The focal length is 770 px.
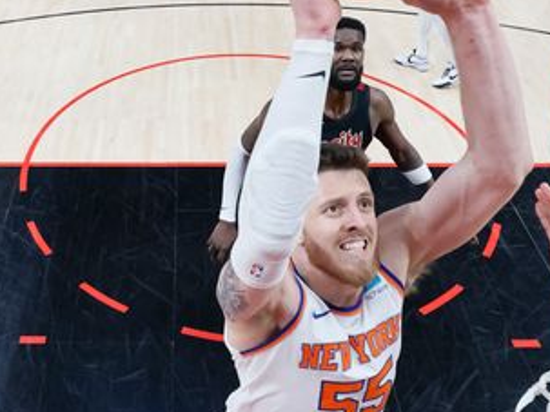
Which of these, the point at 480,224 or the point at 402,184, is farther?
the point at 402,184

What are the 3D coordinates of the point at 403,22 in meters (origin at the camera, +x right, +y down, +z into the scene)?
(1.27, -1.83, 7.78)

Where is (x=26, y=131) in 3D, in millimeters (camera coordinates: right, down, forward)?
(-1942, -579, 5854)

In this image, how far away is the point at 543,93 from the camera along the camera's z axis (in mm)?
6706

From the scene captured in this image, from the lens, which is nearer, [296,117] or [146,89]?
[296,117]

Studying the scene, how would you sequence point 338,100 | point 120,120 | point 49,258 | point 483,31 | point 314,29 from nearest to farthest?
point 314,29
point 483,31
point 338,100
point 49,258
point 120,120

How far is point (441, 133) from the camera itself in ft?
19.8

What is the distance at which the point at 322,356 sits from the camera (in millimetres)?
2008

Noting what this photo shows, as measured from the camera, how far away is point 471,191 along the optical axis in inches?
80.5

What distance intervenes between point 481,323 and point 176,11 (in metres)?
4.88

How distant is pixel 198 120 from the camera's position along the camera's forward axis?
19.8 feet

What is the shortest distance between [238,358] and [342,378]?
284 mm

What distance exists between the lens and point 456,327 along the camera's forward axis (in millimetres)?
4347

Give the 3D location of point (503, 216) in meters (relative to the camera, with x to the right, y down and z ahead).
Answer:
(1.49, 0.07, 5.17)

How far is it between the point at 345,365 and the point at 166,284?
2.58 meters

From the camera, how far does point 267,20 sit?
770 centimetres

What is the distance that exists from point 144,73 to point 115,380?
11.5 feet

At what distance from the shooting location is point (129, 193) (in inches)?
206

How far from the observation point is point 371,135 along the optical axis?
410 cm

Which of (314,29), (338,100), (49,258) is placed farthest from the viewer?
(49,258)

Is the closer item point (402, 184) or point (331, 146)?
point (331, 146)

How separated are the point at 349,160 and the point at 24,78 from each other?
5196 mm

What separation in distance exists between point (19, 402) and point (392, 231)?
2424mm
